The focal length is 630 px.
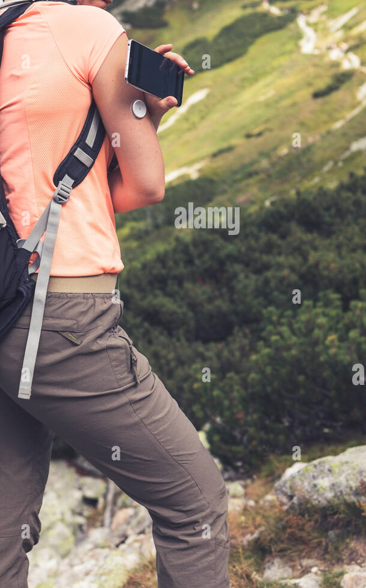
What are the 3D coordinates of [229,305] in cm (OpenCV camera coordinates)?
(70, 17, 957)

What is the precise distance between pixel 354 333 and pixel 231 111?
3538 centimetres

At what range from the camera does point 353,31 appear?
3837 centimetres

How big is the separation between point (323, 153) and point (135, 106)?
22253mm

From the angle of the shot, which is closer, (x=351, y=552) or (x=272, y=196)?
(x=351, y=552)

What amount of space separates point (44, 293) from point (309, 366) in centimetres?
444

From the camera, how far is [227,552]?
2131 millimetres

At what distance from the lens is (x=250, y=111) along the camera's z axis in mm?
35940

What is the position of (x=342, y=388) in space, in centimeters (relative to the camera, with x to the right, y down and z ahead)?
(147, 87, 583)

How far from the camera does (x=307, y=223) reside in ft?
37.6

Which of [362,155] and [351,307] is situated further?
[362,155]

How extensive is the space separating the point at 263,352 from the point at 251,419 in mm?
660

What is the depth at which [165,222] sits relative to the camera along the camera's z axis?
23985 mm

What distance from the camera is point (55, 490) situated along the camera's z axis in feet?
28.5

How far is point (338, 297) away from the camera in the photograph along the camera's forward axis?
7.14 m

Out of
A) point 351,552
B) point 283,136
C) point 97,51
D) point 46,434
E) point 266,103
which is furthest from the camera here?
point 266,103

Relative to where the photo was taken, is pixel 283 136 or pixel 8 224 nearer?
pixel 8 224

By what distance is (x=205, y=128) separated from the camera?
127 feet

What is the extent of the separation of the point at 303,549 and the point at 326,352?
2.14 metres

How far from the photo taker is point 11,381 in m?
1.90

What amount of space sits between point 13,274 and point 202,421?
5334mm

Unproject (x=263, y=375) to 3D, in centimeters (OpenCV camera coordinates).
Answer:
(80, 81, 631)

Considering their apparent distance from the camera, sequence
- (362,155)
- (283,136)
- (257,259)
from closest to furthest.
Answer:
(257,259) → (362,155) → (283,136)
